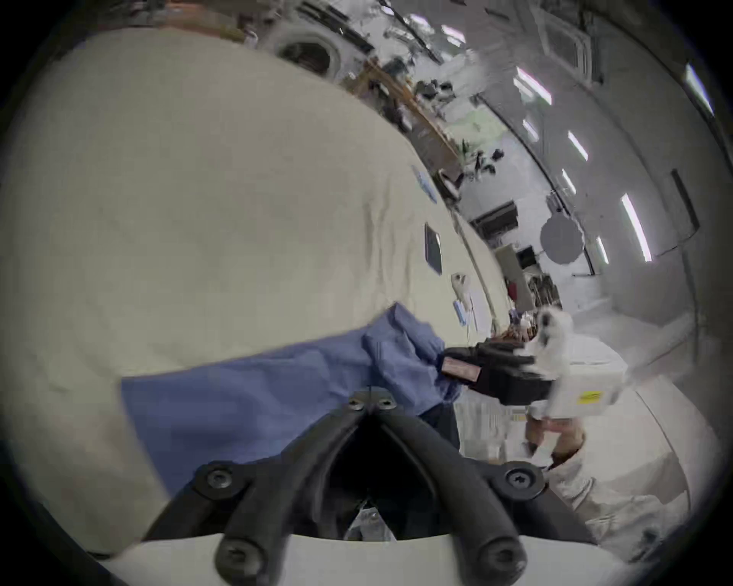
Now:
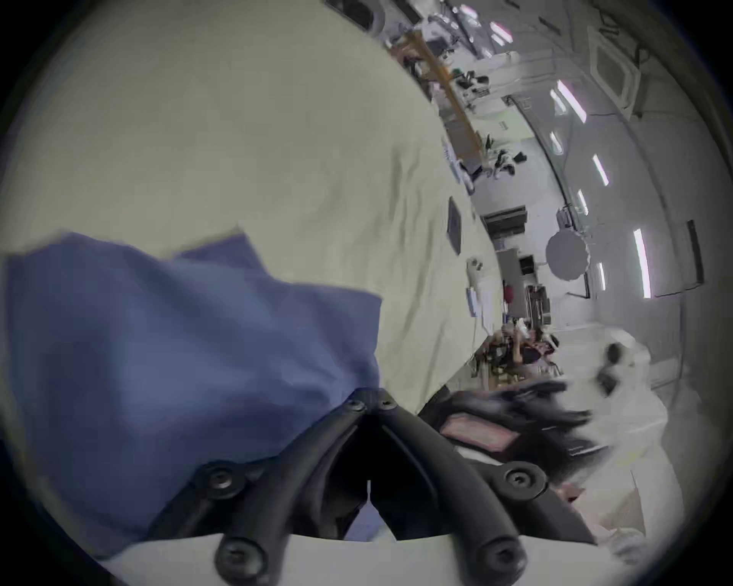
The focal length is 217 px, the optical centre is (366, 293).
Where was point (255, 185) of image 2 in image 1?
[267, 269]
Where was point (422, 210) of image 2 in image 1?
[396, 245]
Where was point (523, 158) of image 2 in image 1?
[501, 154]
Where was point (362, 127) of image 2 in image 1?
[334, 191]
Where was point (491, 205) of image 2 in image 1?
[479, 207]
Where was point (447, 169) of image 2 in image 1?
[420, 192]
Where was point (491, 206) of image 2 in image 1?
[480, 208]
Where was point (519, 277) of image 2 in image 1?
[519, 272]
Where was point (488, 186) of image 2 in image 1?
[473, 189]
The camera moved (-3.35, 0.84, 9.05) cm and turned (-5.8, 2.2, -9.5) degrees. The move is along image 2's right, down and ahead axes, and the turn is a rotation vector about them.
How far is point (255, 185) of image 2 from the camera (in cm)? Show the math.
In image 1: (267, 269)
Lens distortion: too large to triangulate
Depth by eye ≈ 13.1 cm
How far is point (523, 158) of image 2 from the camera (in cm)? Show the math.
In image 1: (501, 154)
Lens distortion: too large to triangulate
Depth by eye ≈ 282.4 cm
